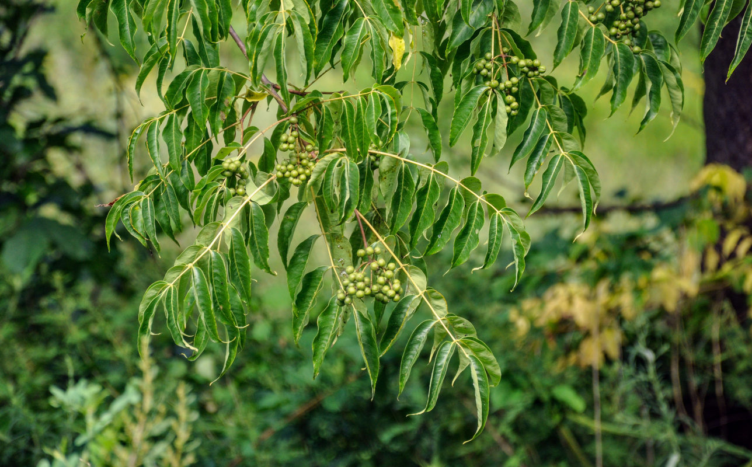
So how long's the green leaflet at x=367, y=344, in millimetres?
93mm
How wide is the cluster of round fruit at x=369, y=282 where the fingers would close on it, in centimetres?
5.9cm
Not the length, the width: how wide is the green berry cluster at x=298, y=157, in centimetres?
4.2cm
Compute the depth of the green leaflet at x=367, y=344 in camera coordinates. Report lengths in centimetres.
74.3cm
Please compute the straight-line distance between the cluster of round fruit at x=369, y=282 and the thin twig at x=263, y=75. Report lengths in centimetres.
25.0cm
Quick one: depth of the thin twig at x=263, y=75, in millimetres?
811mm
